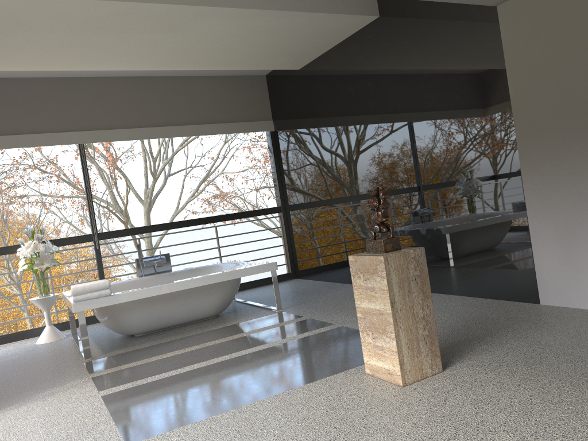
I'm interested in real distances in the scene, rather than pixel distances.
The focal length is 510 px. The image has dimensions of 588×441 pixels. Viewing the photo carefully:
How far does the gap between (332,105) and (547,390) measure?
14.0 ft

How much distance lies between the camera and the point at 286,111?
7.02 meters

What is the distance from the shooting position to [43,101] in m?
6.01

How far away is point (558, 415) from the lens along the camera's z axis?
6.93 ft

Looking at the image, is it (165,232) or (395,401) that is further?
(165,232)

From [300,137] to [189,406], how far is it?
4512 mm

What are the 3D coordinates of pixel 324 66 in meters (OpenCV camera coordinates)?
(0.36, -1.77, 6.06)

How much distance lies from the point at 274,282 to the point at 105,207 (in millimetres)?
13308

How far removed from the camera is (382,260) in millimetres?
2669

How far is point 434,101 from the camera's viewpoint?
4590mm

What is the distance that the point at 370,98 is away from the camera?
17.6ft

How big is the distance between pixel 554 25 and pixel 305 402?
3.00m

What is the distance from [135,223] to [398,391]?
20.5ft

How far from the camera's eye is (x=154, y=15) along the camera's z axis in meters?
4.26

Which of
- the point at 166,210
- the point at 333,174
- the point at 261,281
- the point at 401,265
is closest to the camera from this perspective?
the point at 401,265

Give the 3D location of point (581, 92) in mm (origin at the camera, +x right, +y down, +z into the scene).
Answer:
(1932, -828, 3422)

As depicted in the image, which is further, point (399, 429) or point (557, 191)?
point (557, 191)

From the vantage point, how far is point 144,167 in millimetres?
19432

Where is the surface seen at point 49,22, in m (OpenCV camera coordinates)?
(-1.96, -1.55, 4.07)

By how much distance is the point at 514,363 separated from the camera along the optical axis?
2769mm

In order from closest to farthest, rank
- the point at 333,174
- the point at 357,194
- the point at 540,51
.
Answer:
the point at 540,51
the point at 357,194
the point at 333,174

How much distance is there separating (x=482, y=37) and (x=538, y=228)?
5.16 ft
